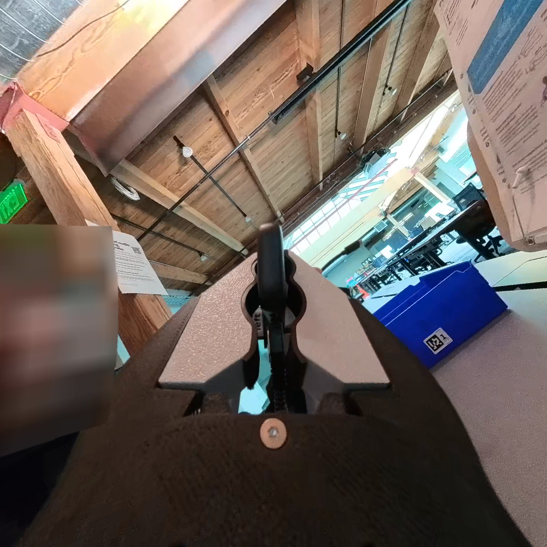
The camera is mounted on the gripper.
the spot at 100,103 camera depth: 60 inches.
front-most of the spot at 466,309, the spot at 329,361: The spot at 329,361.
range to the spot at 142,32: 56 inches.
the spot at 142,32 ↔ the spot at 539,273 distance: 87 inches.
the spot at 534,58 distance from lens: 10 inches.
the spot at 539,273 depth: 17 inches.
